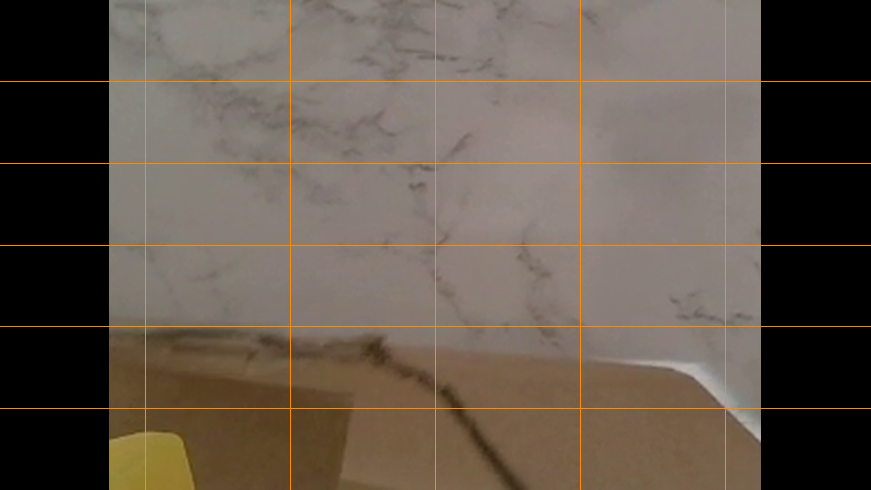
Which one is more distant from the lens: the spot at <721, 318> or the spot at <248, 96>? the spot at <248, 96>
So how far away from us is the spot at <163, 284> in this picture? 0.370 metres
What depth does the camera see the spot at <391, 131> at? 0.316 metres
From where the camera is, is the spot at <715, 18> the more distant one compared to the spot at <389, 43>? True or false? false
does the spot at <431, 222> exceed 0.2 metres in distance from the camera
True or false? true
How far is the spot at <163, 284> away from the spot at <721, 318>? 0.235 metres
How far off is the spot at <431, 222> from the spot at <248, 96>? 0.108 metres
